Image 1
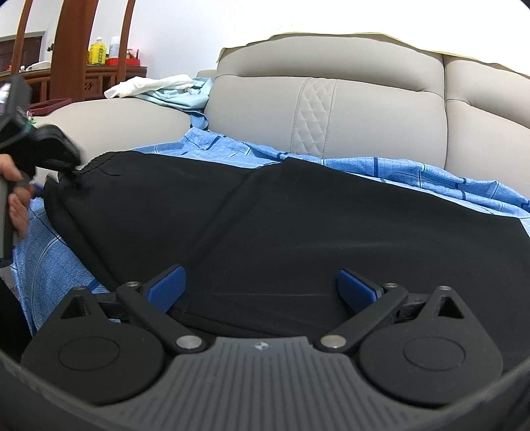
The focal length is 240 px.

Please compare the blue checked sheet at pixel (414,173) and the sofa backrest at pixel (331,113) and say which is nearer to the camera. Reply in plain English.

Looks like the blue checked sheet.

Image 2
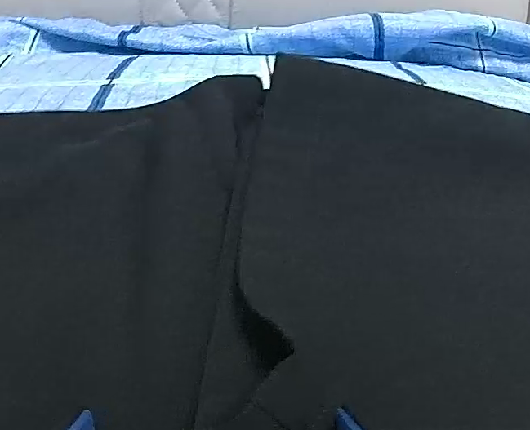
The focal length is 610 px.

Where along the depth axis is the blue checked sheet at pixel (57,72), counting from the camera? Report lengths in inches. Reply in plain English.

Close to 16.5 in.

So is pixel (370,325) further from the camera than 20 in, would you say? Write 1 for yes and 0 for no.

0

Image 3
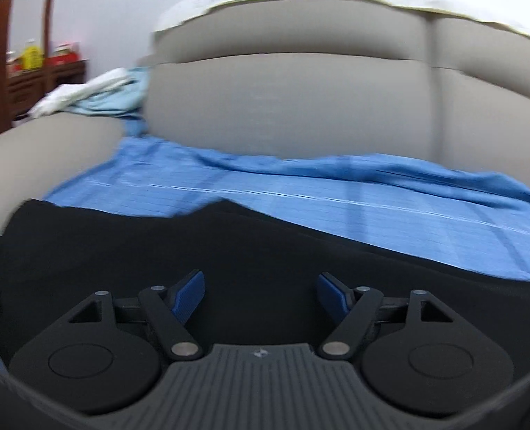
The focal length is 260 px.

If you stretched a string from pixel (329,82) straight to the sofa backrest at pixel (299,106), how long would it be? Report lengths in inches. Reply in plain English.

2.9 in

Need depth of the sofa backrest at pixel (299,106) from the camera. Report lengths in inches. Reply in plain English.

The sofa backrest at pixel (299,106) sits about 17.1 in away.

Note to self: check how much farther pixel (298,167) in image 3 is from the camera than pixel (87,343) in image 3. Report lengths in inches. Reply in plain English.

It's 14.1 in deeper.

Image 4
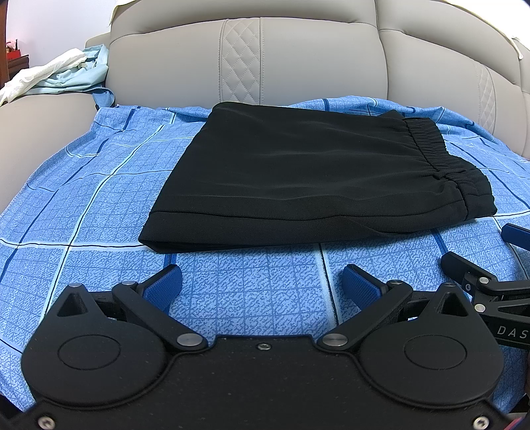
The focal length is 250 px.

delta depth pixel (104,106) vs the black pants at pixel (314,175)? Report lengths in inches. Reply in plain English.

By about 9.4 in.

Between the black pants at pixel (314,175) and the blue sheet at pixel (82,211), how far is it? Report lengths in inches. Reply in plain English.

Around 9.0 in.

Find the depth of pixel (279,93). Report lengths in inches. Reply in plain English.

Depth: 18.2 in.

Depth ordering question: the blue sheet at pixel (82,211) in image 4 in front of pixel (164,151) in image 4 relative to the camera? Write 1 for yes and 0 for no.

1

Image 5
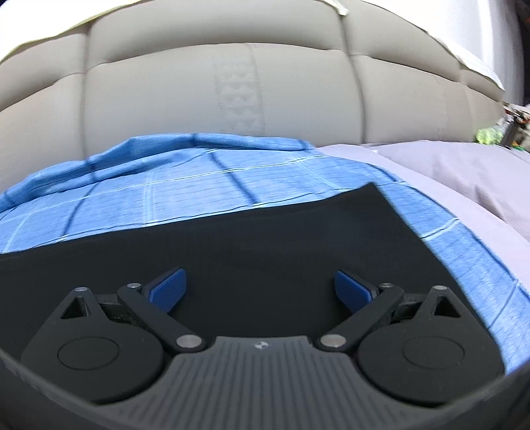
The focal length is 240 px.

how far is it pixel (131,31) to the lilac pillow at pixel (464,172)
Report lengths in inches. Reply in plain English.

29.9 in

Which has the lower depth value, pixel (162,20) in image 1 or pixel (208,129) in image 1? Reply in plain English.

Pretty sure it's pixel (208,129) in image 1.

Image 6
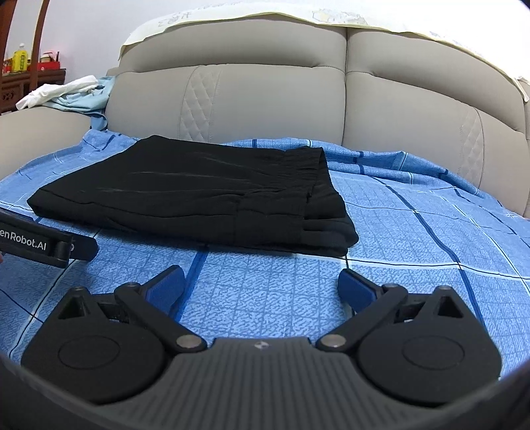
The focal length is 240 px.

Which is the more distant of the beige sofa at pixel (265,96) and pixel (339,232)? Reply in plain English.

The beige sofa at pixel (265,96) is further.

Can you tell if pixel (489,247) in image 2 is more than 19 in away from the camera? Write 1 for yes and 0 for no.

0

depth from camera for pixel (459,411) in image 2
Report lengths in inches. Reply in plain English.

About 6.5 in from the camera.

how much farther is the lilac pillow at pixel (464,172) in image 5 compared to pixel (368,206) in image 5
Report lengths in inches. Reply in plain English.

Depth difference is 6.5 in.

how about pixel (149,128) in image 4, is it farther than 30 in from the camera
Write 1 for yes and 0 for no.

0

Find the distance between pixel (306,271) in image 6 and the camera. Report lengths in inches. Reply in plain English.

The camera is 6.3 in from pixel (306,271) in image 6.

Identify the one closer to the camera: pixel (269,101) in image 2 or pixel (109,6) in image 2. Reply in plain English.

That's pixel (269,101) in image 2.

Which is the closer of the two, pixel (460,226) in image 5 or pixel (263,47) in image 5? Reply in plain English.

Pixel (460,226) in image 5 is nearer.

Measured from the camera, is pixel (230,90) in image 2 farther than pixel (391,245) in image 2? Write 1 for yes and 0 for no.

1

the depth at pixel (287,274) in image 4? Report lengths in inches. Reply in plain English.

About 6.0 in from the camera.

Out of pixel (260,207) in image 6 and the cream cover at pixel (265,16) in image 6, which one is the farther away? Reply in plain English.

The cream cover at pixel (265,16) in image 6 is the more distant one.

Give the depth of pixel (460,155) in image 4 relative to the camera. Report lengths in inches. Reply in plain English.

11.8 in, roughly.

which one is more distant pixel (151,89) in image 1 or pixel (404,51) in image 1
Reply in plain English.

That's pixel (151,89) in image 1.

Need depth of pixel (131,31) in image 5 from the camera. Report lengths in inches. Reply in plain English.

The depth is 14.5 in.

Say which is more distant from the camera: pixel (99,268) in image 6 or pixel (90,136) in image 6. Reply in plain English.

Pixel (90,136) in image 6.

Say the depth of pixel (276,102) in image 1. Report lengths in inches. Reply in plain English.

Somewhere near 23.3 in.

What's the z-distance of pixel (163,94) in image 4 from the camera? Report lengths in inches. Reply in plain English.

The camera is 18.3 in from pixel (163,94) in image 4.

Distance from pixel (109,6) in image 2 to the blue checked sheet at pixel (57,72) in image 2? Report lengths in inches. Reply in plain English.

Somewhere around 5.6 in.

